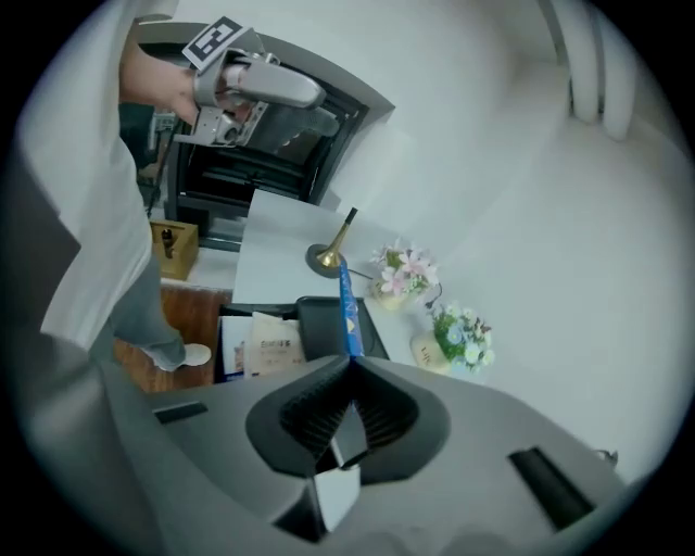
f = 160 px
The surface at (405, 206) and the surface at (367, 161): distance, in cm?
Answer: 82.4 cm
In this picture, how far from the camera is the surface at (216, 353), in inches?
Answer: 6.8 in
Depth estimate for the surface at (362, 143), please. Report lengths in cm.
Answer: 27.0 cm
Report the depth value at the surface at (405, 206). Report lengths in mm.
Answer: 985 mm
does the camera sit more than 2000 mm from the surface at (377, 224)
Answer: Nope
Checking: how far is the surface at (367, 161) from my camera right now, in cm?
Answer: 26.8 cm
